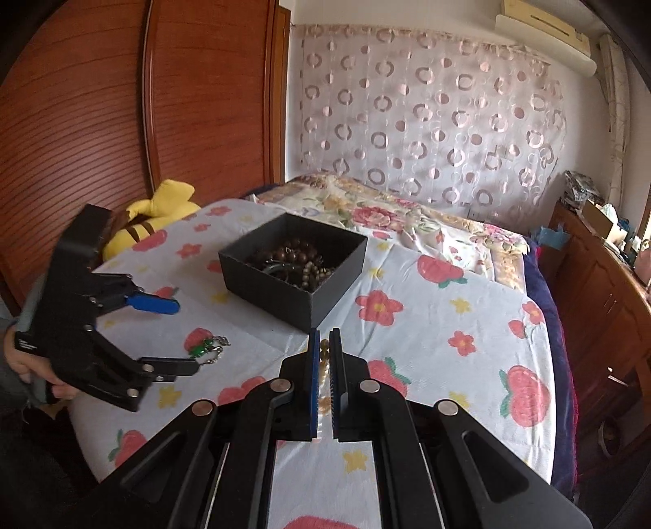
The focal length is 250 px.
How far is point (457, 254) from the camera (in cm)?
91.9
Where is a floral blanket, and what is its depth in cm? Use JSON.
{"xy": [487, 250], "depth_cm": 95.8}
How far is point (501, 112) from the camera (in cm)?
121.9
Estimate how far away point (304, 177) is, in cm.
141.4
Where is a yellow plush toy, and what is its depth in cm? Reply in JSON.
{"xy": [170, 204], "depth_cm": 65.3}
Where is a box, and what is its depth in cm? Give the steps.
Pixel: (342, 248)
Edge pixels: (244, 235), (346, 290)
Span in pixels = √((346 - 244)² + (290 - 235)²) = 116 px
Actual span ≈ 14.1 cm
Distance = focal length · actual span / span in pixels = 250 · 14.1 / 116 = 30.4 cm
